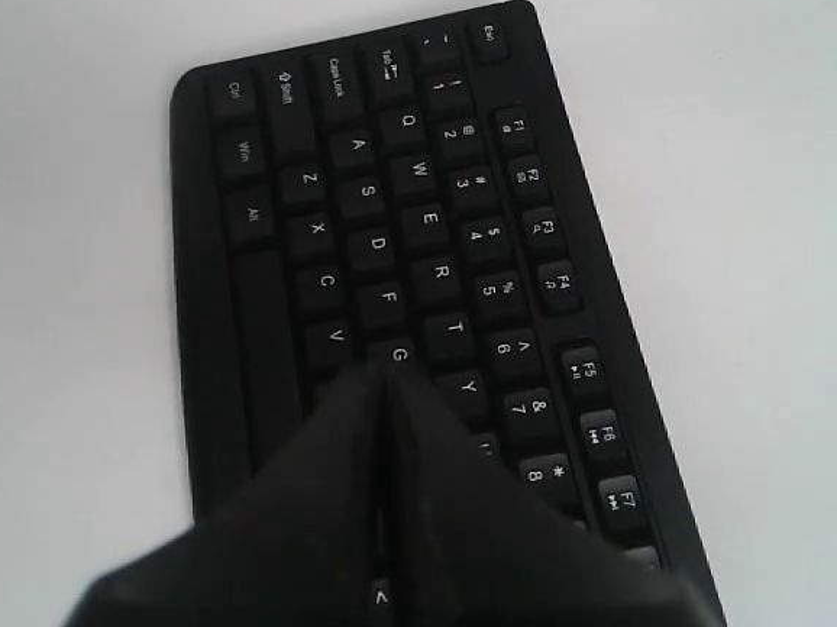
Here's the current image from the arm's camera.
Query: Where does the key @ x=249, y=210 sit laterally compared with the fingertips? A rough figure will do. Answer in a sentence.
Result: The horizontal offset in the image from the tool tip to the key @ x=249, y=210 is 4 cm to the left.
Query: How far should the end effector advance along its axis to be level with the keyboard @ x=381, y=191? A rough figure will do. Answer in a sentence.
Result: Only counting the approach direction, the keyboard is forward of the fingertip plane by 13 cm.
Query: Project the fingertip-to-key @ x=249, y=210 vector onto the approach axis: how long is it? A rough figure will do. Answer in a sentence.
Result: Moving straight along its axis, the tool tip reaches the level of the key @ x=249, y=210 after 13 cm.
